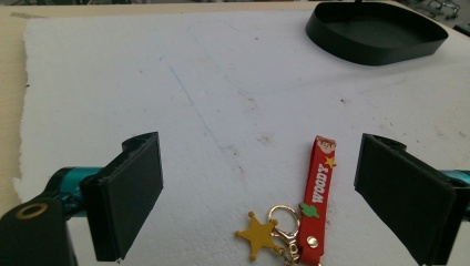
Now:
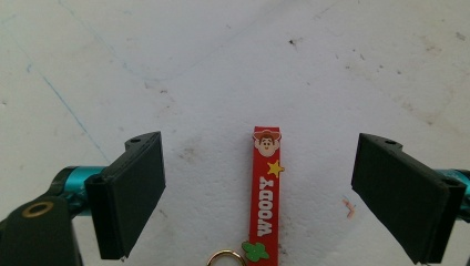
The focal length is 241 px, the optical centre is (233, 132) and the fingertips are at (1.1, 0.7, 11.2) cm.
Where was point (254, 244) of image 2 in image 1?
[309, 205]
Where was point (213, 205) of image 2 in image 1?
[278, 176]
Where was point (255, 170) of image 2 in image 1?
[316, 159]
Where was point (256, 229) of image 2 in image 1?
[311, 197]
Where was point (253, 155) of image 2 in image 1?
[314, 150]
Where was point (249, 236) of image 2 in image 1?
[305, 200]
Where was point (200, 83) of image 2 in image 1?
[277, 103]
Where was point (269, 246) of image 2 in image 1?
[320, 210]
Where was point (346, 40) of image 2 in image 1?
[380, 111]
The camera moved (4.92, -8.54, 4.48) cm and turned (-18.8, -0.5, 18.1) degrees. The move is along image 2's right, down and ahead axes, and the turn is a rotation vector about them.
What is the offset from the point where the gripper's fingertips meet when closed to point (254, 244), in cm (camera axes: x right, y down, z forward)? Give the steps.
In image 1: (309, 205)
Lens distortion: small
Without the rotation = (309, 205) rotated by (18.8, 0.5, -18.1) degrees = (315, 99)
Parallax in y = 99 - 244 = -145 px
Pixels from centre = 99 - 132 = -33 px
Depth = (focal length * move down - pixels from centre * move ahead) / parallax = (241 * (-8.54) - (-33) * 4.48) / (-145) = (-2058.14 - (-147.84)) / (-145) = -1910.3 / (-145) = 13.2 cm
Right of the camera = (x - centre x) * depth / focal length = (254 - 233) * 13.2 / 241 = 1.2 cm
Down from the camera = (y - centre y) * depth / focal length = (244 - 132) * 13.2 / 241 = 6.1 cm
From the fingertips = (right, down, depth) - fingertips = (1.2, 6.1, 13.2) - (1.1, 0.7, 11.2) = (0.1, 5.4, 2.0) cm
If I closed now, would that point be between the fingertips? no
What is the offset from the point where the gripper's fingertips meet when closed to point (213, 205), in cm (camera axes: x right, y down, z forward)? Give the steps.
In image 1: (278, 176)
Lens distortion: small
Without the rotation = (278, 176) rotated by (18.8, 0.5, -18.1) degrees = (279, 81)
Parallax in y = 81 - 205 = -124 px
Pixels from centre = 81 - 132 = -51 px
Depth = (focal length * move down - pixels from centre * move ahead) / parallax = (241 * (-8.54) - (-51) * 4.48) / (-124) = (-2058.14 - (-228.48)) / (-124) = -1829.66 / (-124) = 14.8 cm
Right of the camera = (x - centre x) * depth / focal length = (213 - 233) * 14.8 / 241 = -1.2 cm
Down from the camera = (y - centre y) * depth / focal length = (205 - 132) * 14.8 / 241 = 4.5 cm
From the fingertips = (right, down, depth) - fingertips = (-1.2, 4.5, 14.8) - (1.1, 0.7, 11.2) = (-2.3, 3.8, 3.6) cm
If I closed now, would that point be between the fingertips? no
